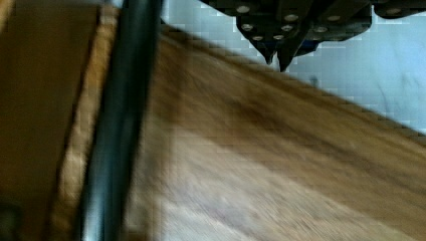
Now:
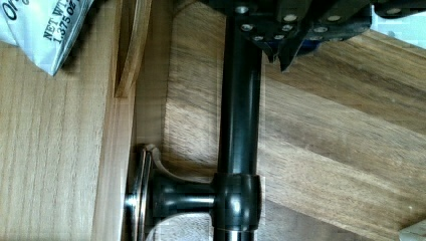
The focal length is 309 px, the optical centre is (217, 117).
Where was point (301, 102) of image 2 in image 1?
[195, 153]
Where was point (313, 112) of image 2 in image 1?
[207, 166]
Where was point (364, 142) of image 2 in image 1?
[264, 206]
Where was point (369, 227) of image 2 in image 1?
out of view
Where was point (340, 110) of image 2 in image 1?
[239, 165]
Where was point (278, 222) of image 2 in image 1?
out of view
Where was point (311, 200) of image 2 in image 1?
out of view
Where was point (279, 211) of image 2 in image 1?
out of view
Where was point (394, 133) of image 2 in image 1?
[302, 197]
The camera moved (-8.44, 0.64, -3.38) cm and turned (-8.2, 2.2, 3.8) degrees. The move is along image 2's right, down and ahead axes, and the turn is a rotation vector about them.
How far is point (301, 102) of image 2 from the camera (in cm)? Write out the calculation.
In image 1: (195, 153)
Lens distortion: small
Without the rotation = (195, 153) rotated by (8.2, -2.2, -3.8) degrees = (184, 110)
Shift in x = 184 - 301 = -117 px
Pixels from centre = 184 - 217 = -33 px
Depth = (focal length * move right - pixels from centre * move ahead) / shift = (309 * (-8.44) - (-33) * (-3.38)) / (-117) = (-2607.96 - 111.54) / (-117) = -2719.5 / (-117) = 23.2 cm
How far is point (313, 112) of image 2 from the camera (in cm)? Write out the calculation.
In image 1: (207, 166)
Lens distortion: small
Without the rotation = (207, 166) rotated by (8.2, -2.2, -3.8) degrees = (197, 122)
Shift in x = 197 - 313 = -116 px
Pixels from centre = 197 - 217 = -20 px
Depth = (focal length * move right - pixels from centre * move ahead) / shift = (309 * (-8.44) - (-20) * (-3.38)) / (-116) = (-2607.96 - 67.6) / (-116) = -2675.56 / (-116) = 23.1 cm
